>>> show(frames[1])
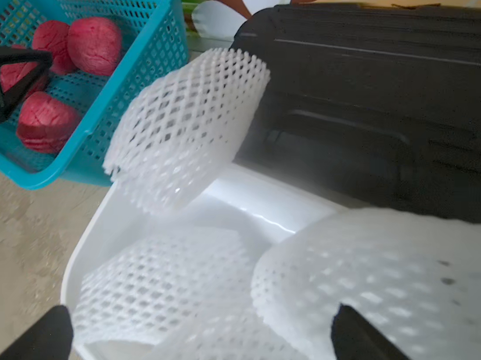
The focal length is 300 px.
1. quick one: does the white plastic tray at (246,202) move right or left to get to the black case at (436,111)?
right
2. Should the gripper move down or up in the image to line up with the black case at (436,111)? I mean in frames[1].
up
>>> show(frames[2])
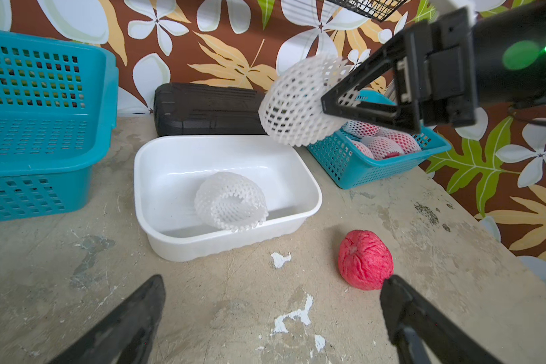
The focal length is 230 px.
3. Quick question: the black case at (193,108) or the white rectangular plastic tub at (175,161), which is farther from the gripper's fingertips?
the black case
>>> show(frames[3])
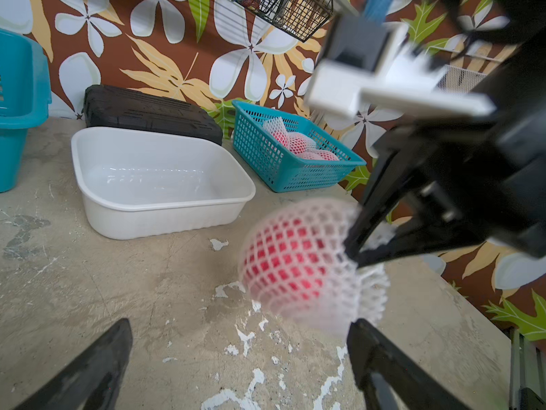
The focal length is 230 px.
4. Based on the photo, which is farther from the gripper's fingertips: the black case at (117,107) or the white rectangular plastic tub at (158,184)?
the black case
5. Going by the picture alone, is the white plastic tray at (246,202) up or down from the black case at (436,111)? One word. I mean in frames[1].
down
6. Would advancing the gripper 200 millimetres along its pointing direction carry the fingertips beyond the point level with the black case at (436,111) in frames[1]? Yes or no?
yes
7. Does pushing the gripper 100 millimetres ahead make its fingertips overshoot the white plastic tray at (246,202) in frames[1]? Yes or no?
no
